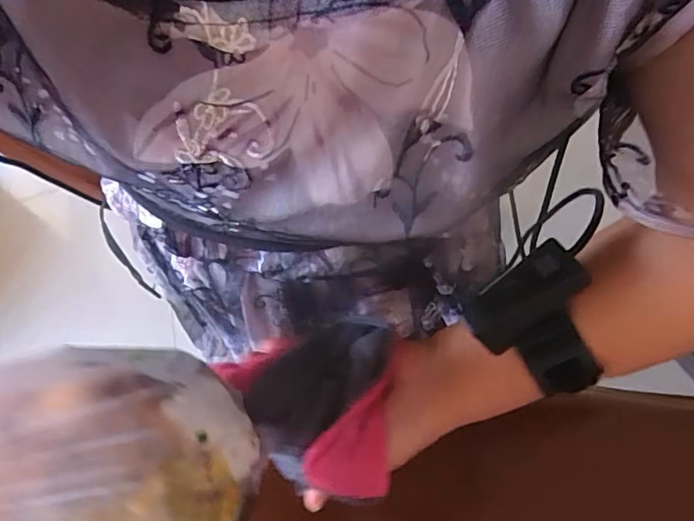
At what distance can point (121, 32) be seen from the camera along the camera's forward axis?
0.189 metres

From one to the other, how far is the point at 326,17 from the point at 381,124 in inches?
1.58

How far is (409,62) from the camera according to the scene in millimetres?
176

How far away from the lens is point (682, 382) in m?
0.796

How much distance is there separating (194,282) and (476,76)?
0.310 metres

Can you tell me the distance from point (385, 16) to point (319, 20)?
2.3cm

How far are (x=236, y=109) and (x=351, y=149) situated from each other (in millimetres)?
45

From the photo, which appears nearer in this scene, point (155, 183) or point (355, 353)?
point (155, 183)

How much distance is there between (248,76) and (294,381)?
0.236 m

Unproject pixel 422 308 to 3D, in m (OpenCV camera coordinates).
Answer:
(0.067, 0.042, 0.474)

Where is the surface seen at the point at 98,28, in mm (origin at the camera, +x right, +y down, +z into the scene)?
(-86, -80, 186)

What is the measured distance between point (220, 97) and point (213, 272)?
0.237 metres

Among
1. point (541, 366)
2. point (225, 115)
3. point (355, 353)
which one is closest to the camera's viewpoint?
point (225, 115)

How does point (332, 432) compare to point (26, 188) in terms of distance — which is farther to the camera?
point (26, 188)

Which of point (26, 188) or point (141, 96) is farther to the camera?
point (26, 188)

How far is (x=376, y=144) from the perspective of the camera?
7.75 inches

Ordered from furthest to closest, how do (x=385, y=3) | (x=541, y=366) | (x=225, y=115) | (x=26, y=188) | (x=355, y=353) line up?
(x=26, y=188) > (x=355, y=353) > (x=541, y=366) > (x=225, y=115) > (x=385, y=3)

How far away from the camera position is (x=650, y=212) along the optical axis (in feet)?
0.751

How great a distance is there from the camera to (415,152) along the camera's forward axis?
0.203 metres

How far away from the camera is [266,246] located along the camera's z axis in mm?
340

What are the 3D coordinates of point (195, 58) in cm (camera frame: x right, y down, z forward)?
(-5.5, -7.4, 19.7)

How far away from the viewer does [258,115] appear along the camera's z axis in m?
0.193

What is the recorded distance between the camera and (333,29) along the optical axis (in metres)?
0.172
